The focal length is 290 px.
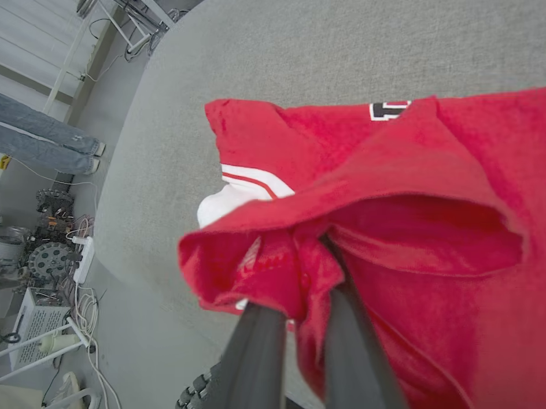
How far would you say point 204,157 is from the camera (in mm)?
320

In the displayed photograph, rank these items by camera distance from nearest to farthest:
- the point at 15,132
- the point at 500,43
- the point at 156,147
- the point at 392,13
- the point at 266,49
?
the point at 500,43 < the point at 392,13 < the point at 266,49 < the point at 156,147 < the point at 15,132

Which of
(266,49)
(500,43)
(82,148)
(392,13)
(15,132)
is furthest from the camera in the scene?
(82,148)

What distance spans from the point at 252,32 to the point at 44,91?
11.532 ft

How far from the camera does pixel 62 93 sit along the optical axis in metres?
2.98

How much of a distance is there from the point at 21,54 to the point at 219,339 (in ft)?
11.95

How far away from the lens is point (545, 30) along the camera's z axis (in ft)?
0.43

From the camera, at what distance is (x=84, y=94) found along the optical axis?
3.10 meters

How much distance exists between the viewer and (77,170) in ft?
6.71

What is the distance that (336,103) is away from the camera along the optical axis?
211 millimetres

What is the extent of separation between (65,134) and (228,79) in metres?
2.09

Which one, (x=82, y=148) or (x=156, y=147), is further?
(x=82, y=148)

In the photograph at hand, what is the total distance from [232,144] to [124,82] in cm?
262.2

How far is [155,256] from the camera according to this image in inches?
14.11

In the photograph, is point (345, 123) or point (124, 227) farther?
point (124, 227)

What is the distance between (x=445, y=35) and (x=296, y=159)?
0.12m

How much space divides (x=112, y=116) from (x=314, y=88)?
2545 millimetres

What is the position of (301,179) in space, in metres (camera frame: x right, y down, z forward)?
(0.019, -0.017, 0.194)

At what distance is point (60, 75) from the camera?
9.517 feet

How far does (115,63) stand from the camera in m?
2.84

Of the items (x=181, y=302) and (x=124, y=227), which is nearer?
(x=181, y=302)

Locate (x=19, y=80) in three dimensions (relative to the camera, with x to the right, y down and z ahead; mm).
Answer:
(-2372, -1164, 2719)

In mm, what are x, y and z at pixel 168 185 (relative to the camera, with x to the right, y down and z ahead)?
(-130, -24, 366)
